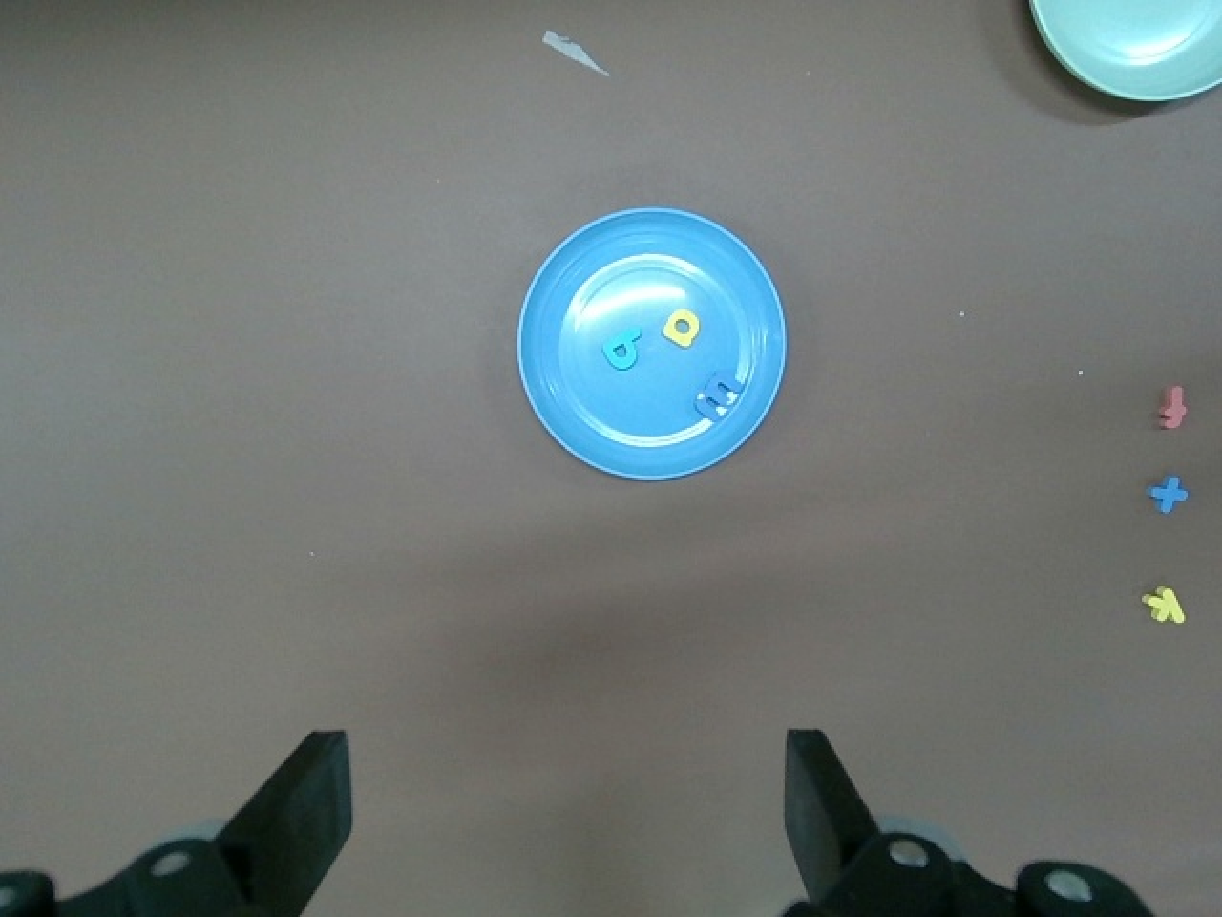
**Planning a pinch grasp on the blue plate at (652,333): how wide is it? No need to be exact. Reply in plain English.**
The physical width of the blue plate at (652,333) comes out to 20cm.

